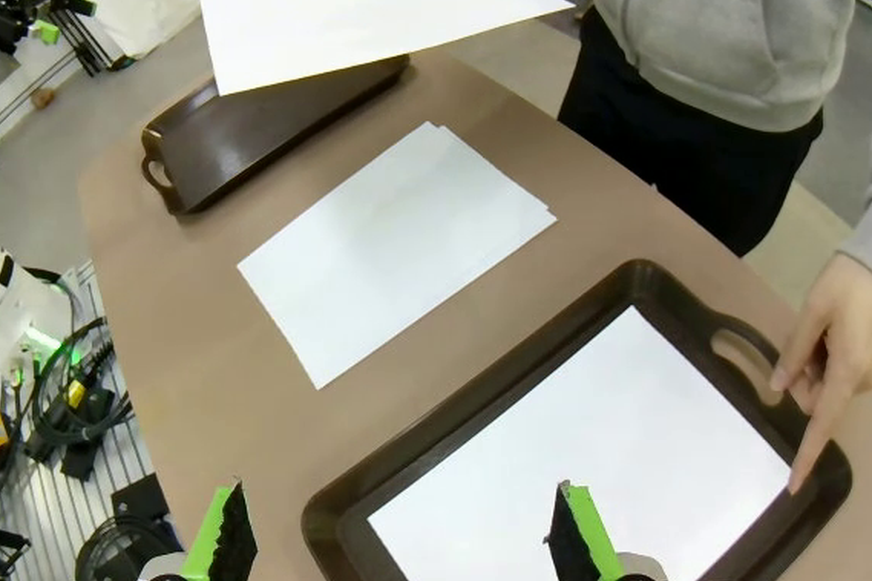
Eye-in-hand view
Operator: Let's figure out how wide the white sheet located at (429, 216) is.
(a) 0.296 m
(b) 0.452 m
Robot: (a)
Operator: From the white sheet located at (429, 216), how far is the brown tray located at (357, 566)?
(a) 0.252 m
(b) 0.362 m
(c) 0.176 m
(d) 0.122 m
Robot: (b)
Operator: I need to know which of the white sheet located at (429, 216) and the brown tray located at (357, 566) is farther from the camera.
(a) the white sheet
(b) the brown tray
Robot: (a)
